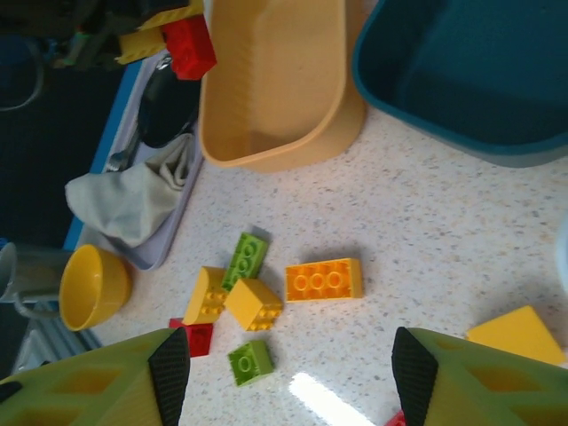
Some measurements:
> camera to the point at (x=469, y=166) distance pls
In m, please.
About 0.255 m.
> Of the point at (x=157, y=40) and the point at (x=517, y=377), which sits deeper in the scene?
Farther: the point at (x=157, y=40)
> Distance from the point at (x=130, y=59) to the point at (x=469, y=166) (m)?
0.266 m or so.
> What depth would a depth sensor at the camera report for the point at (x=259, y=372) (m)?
Close to 0.304 m.
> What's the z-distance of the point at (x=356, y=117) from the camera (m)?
Roughly 0.290 m.
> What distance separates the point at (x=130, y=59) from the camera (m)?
Close to 0.260 m.
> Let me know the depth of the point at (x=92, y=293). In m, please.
The camera is 0.494 m from the point at (x=92, y=293).
